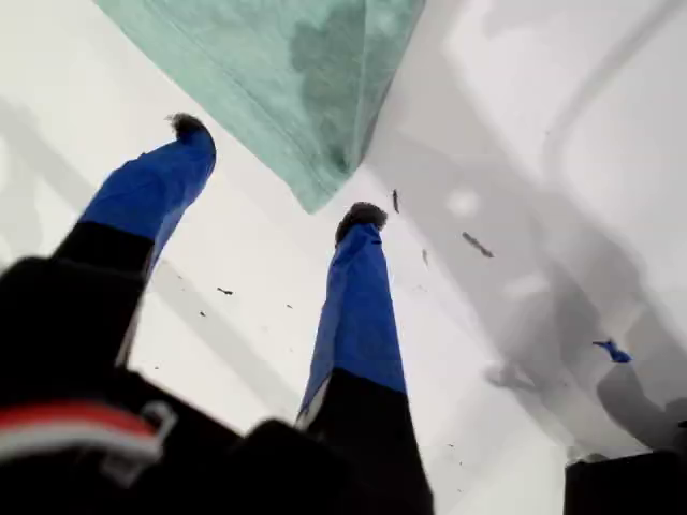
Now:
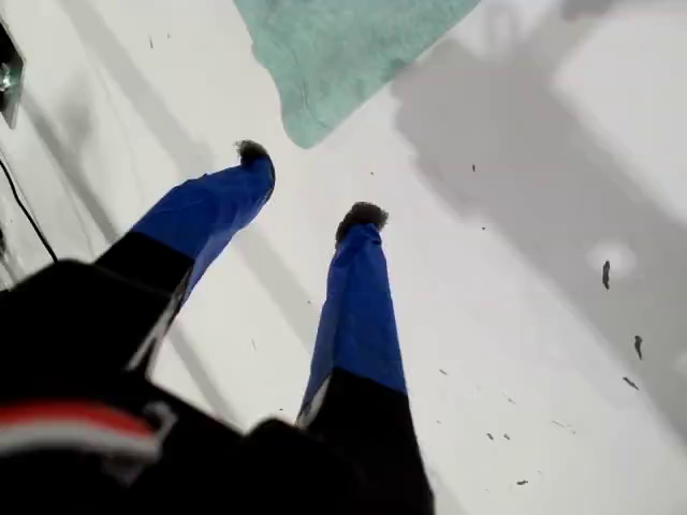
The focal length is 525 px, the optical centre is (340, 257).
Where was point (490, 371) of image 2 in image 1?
[319, 269]
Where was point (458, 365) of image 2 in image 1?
[293, 268]
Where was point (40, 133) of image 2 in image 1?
out of view
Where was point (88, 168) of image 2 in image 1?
out of view
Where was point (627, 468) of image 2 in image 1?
[438, 329]
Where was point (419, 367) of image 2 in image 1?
[262, 278]
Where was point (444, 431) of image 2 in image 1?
[296, 332]
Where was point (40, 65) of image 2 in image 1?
out of view
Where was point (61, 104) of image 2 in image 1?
out of view
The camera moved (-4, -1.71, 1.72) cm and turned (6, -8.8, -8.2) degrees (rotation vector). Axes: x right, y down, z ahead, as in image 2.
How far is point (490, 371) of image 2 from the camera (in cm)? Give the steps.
Same point in image 1: (319, 269)
Lens distortion: small
With the camera's turn undone = (319, 269) rotated by (-6, 8.8, 8.2) degrees = (394, 327)
Disparity in x = 394 - 490 = -96 px
Pixels from centre = 394 - 340 = 54 px
Depth = (focal length · move right - pixels from centre · move ahead) / disparity = (525 · (-4) - 54 · 1.72) / (-96) = (-2100 - 92.88) / (-96) = -2192.88 / (-96) = 22.8 cm
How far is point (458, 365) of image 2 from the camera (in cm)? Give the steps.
Same point in image 1: (293, 268)
Lens distortion: small
With the camera's turn undone = (293, 268) rotated by (-6, 8.8, 8.2) degrees = (369, 322)
Disparity in x = 369 - 458 = -89 px
Pixels from centre = 369 - 340 = 29 px
Depth = (focal length · move right - pixels from centre · move ahead) / disparity = (525 · (-4) - 29 · 1.72) / (-89) = (-2100 - 49.88) / (-89) = -2149.88 / (-89) = 24.2 cm
